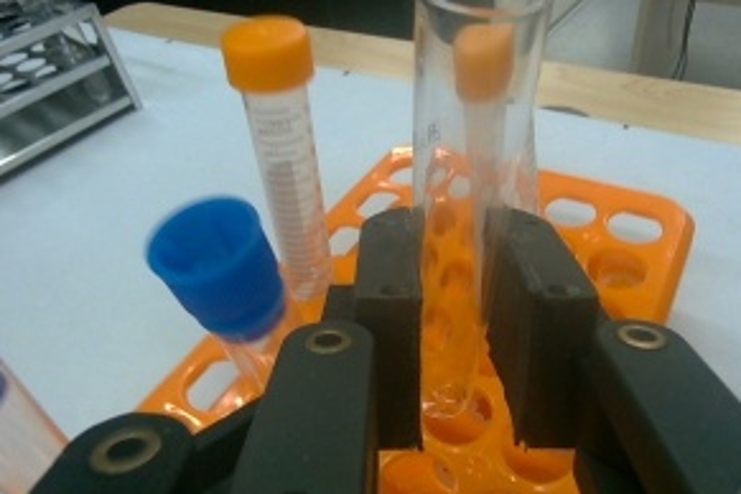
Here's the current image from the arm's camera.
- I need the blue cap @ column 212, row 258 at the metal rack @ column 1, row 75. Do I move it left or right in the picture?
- left
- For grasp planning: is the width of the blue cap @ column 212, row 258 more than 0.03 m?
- nope
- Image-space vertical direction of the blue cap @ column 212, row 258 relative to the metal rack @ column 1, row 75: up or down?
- down
